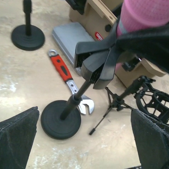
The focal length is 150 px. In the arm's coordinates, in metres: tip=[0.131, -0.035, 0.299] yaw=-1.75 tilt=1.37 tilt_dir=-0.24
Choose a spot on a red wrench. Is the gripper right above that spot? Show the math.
Red wrench: at (63, 70)
Spot straight below the gripper: (54, 148)
Gap right in the picture: about -0.004 m
Gap up in the picture: about 0.234 m
Picture right, in the arm's axes = (cos(yaw), sin(yaw)) = (cos(-1.75), sin(-1.75)) = (-0.178, -0.984)
Picture up, in the arm's axes = (-sin(yaw), cos(yaw)) = (0.984, -0.178)
Move = gap right * picture right + gap up * picture up = -0.004 * (-0.178, -0.984) + 0.234 * (0.984, -0.178) = (0.231, -0.038) m
New position = tip + move = (0.131, -0.035) + (0.231, -0.038) = (0.362, -0.073) m
Length of the move = sqrt(0.231^2 + (-0.038)^2) = 0.234 m
Lined up (within 0.02 m)? 0.234 >= 0.02, so no
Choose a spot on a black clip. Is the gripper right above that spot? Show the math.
Black clip: at (96, 67)
Spot straight below the gripper: (54, 148)
Gap right in the picture: about 0.006 m
Gap up in the picture: about 0.042 m
Picture right, in the arm's axes = (cos(yaw), sin(yaw)) = (cos(-1.75), sin(-1.75)) = (-0.178, -0.984)
Picture up, in the arm's axes = (-sin(yaw), cos(yaw)) = (0.984, -0.178)
Move = gap right * picture right + gap up * picture up = 0.006 * (-0.178, -0.984) + 0.042 * (0.984, -0.178) = (0.040, -0.013) m
New position = tip + move = (0.131, -0.035) + (0.040, -0.013) = (0.171, -0.048) m
Length of the move = sqrt(0.040^2 + (-0.013)^2) = 0.042 m
Lined up (within 0.02 m)? 0.042 >= 0.02, so no
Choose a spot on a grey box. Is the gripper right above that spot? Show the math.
Grey box: at (70, 35)
Spot straight below the gripper: (54, 148)
Gap right in the picture: about 0.001 m
Gap up in the picture: about 0.364 m
Picture right, in the arm's axes = (cos(yaw), sin(yaw)) = (cos(-1.75), sin(-1.75)) = (-0.178, -0.984)
Picture up, in the arm's axes = (-sin(yaw), cos(yaw)) = (0.984, -0.178)
Move = gap right * picture right + gap up * picture up = 0.001 * (-0.178, -0.984) + 0.364 * (0.984, -0.178) = (0.358, -0.066) m
New position = tip + move = (0.131, -0.035) + (0.358, -0.066) = (0.489, -0.101) m
Length of the move = sqrt(0.358^2 + (-0.066)^2) = 0.364 m
Lined up (within 0.02 m)? 0.364 >= 0.02, so no
